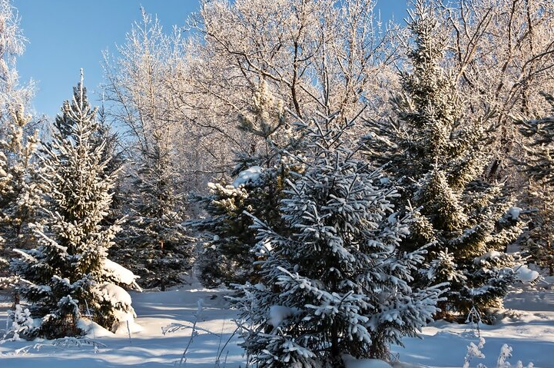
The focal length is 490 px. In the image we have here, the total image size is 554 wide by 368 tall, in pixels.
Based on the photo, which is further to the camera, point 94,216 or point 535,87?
point 535,87

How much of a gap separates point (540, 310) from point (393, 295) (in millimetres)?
7289

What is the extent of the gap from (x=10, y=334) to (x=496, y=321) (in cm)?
822

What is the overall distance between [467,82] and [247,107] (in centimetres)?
757

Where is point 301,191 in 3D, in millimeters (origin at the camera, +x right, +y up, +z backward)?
(214, -69, -4733)

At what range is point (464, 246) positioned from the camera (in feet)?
31.4

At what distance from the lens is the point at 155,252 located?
722 inches

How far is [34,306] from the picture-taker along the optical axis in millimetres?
9029

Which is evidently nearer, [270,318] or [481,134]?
[270,318]

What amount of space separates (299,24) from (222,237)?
1001 cm

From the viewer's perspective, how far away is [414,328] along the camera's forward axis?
468 centimetres

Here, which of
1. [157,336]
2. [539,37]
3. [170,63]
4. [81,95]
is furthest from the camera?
[170,63]

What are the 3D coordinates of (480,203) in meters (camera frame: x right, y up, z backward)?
(3.69, -0.34, -9.74)

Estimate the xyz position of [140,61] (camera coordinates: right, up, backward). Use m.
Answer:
(-7.18, 6.48, -25.09)

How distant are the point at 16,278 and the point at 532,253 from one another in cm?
1419

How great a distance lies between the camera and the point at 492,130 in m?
11.1

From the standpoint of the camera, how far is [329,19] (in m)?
18.7

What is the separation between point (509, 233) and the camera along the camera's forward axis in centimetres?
1008

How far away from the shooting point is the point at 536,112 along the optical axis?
57.7 feet

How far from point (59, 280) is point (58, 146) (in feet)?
8.98

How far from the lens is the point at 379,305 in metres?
4.68

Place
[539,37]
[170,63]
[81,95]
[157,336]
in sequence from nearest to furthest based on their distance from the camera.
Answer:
[157,336] < [81,95] < [539,37] < [170,63]

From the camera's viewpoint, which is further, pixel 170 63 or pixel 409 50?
pixel 170 63
